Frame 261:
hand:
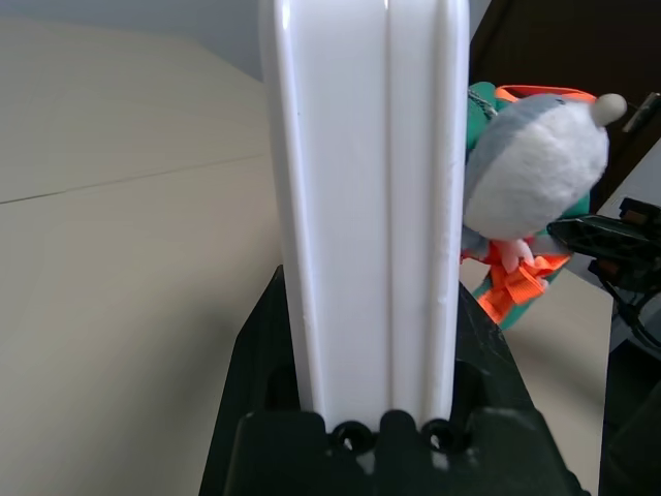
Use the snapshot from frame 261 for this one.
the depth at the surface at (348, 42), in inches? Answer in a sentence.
Judging by eye, the surface at (348, 42) is 2.1 inches from the camera.
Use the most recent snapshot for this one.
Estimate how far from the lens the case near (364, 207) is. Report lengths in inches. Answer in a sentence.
Along the camera's viewing axis, the case near (364, 207) is 2.4 inches out.
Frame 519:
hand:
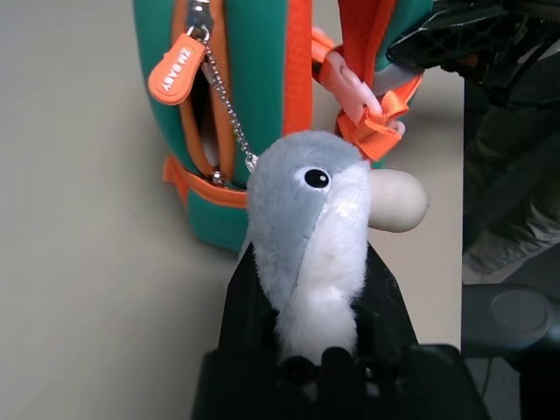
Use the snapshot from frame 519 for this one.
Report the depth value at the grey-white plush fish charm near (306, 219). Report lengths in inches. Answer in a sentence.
The grey-white plush fish charm near (306, 219) is at a depth of 3.3 inches.
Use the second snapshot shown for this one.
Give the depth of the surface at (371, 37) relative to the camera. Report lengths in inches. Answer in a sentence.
The camera depth at the surface at (371, 37) is 7.0 inches.
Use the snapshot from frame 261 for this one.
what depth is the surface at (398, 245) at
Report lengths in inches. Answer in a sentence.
The image puts the surface at (398, 245) at a depth of 2.5 inches.
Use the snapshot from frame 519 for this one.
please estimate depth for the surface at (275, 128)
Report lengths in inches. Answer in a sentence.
Judging by eye, the surface at (275, 128) is 6.4 inches from the camera.
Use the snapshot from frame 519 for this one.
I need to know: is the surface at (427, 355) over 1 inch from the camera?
yes
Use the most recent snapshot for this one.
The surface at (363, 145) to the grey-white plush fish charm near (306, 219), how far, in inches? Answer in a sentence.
A string stretched from the surface at (363, 145) to the grey-white plush fish charm near (306, 219) would measure 5.4 inches.
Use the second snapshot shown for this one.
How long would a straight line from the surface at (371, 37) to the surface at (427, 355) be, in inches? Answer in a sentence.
The surface at (427, 355) lies at a distance from the surface at (371, 37) of about 6.6 inches.
